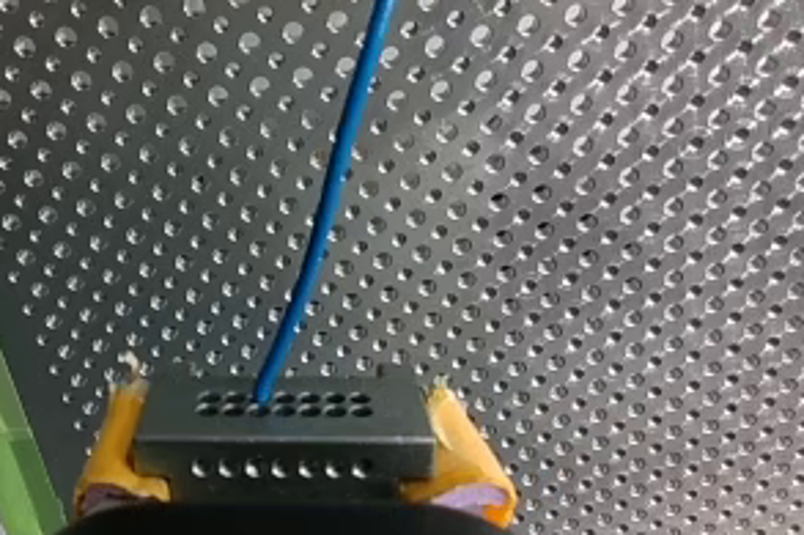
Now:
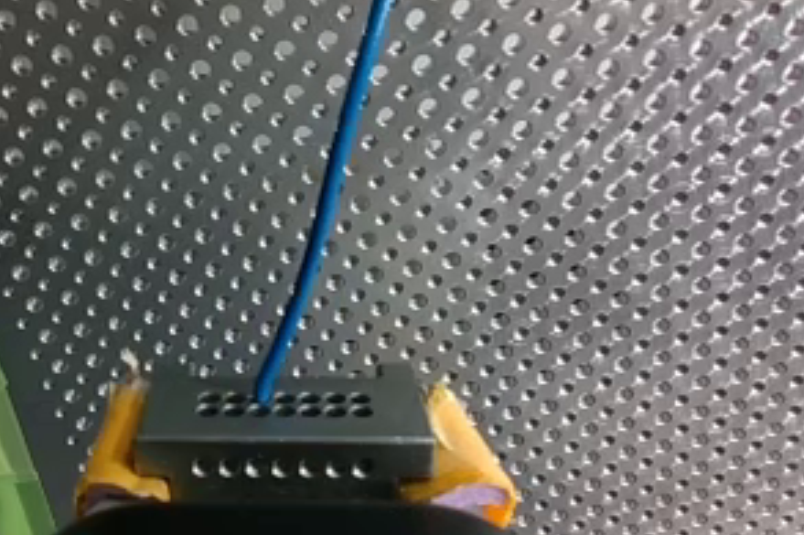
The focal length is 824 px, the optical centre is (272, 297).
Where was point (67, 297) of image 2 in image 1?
[59, 249]
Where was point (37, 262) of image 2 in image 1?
[27, 211]
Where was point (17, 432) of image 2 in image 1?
[11, 388]
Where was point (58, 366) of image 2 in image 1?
[52, 320]
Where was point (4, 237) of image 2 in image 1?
out of view
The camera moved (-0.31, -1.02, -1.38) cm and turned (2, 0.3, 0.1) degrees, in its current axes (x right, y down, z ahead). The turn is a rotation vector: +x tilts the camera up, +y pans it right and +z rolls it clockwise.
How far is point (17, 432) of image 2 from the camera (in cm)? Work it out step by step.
Same point in image 1: (11, 388)
Lens distortion: small
With the camera's turn undone = (11, 388) rotated by (-2, -0.3, -0.1) degrees = (5, 418)
Disparity in y = 418 - 432 = -14 px
Pixels from centre = 418 - 297 = 121 px
Depth = (focal length × move down - pixels from centre × move ahead) / disparity = (824 × (-1.02) - 121 × (-1.38)) / (-14) = (-840.48 - (-166.98)) / (-14) = -673.5 / (-14) = 48.1 cm
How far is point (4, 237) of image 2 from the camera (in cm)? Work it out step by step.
Same point in image 1: out of view, so can't triangulate
Depth by eye ≈ 42.8 cm
